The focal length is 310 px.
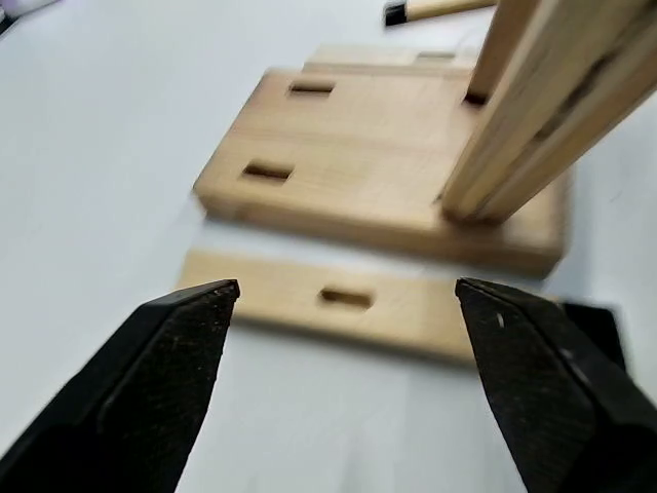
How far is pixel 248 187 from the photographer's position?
0.215m

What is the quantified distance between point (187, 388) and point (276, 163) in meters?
0.183

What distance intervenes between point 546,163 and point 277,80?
231 mm

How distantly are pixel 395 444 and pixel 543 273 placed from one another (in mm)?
123

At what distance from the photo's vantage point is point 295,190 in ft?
0.680

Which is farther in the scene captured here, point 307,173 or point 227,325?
point 307,173

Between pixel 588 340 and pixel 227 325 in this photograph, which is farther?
pixel 227 325

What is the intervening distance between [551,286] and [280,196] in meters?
0.173

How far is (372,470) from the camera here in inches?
5.56

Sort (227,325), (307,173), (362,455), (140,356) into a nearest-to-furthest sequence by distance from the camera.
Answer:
1. (140,356)
2. (227,325)
3. (362,455)
4. (307,173)

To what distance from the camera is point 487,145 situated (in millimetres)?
127

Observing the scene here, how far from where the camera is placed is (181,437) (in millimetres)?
66

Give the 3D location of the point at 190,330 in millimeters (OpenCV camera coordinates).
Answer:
(-34, 15, 71)

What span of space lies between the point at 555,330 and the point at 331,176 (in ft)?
0.564

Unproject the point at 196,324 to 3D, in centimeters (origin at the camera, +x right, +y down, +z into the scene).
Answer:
(-3.4, 1.4, 7.4)

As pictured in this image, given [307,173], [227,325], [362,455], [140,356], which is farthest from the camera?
[307,173]

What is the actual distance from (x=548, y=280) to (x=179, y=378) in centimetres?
19.4

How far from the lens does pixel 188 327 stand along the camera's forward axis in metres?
0.070

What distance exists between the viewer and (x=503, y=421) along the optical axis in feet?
0.235

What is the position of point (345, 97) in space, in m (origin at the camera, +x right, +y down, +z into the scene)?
(0.006, -0.134, 0.247)

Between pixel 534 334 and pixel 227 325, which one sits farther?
pixel 227 325

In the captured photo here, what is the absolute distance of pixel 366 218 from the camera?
0.621ft

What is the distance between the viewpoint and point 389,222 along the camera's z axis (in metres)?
0.187
